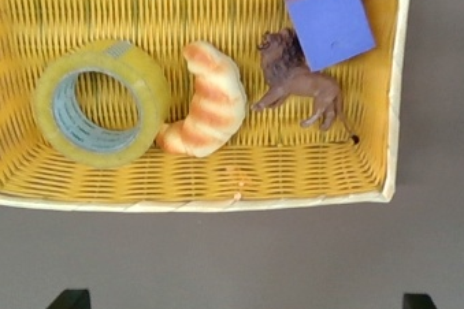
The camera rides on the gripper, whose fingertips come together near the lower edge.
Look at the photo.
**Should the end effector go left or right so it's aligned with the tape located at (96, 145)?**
left

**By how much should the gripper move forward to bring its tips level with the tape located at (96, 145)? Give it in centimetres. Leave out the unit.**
33.2

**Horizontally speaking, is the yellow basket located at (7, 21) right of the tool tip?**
Nope.

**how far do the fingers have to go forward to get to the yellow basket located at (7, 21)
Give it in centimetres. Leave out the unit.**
34.3

